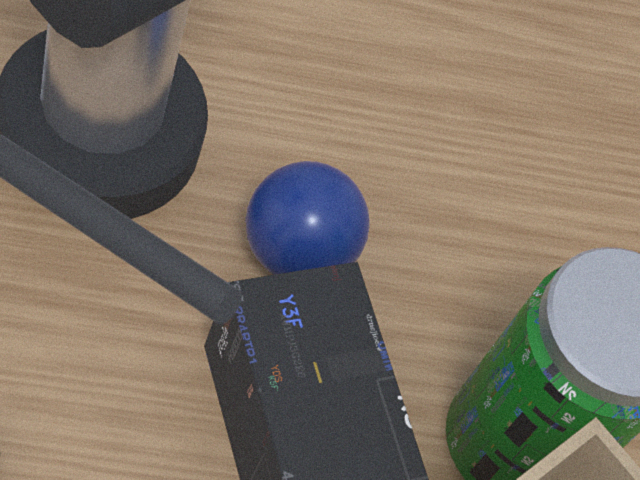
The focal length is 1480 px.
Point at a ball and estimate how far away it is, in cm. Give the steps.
Pixel: (306, 218)
Edges: (246, 224), (366, 205)
Size in pixels = √((366 − 246)² + (224 − 205)²) = 121 px
Physical size ≈ 6.5 cm
Depth = focal length × physical size ÷ size in pixels = 1480 × 6.5 ÷ 121 = 79.5 cm
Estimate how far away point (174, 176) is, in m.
0.79
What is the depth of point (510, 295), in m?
0.84
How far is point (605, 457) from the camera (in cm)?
61.7
